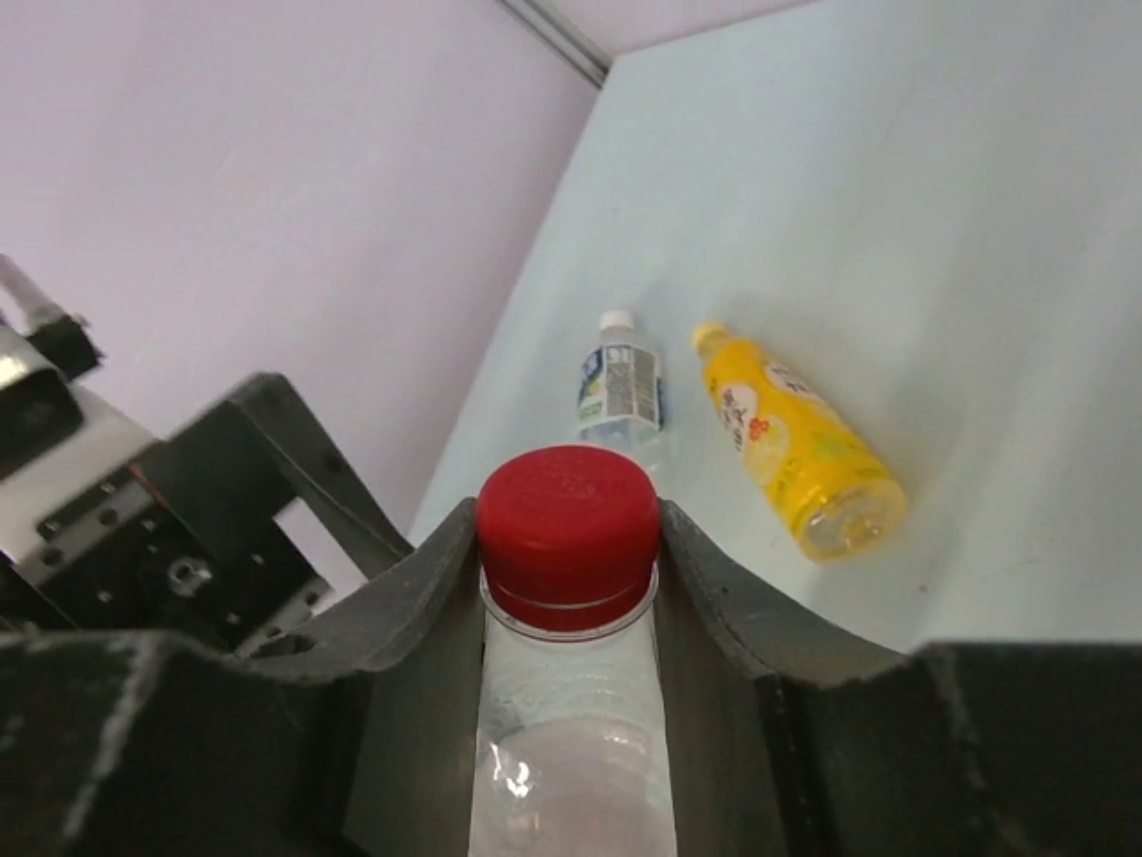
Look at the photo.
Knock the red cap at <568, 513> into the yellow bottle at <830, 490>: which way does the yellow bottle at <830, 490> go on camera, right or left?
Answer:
Right.
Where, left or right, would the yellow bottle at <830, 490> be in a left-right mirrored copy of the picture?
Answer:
Left.
